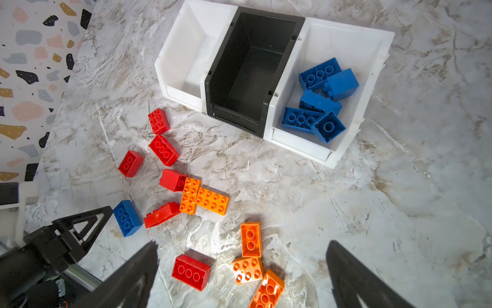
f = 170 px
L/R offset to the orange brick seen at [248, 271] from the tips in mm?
12 right
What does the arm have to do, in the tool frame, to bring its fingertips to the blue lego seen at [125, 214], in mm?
247 left, 188 down, 215 forward
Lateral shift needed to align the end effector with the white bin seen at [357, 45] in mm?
174 right
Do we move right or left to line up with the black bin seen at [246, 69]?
right
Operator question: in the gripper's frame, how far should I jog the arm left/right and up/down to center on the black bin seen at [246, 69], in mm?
13 right, 70 up
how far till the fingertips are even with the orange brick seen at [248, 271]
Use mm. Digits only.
109
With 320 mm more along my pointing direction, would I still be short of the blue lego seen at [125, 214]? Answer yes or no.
no
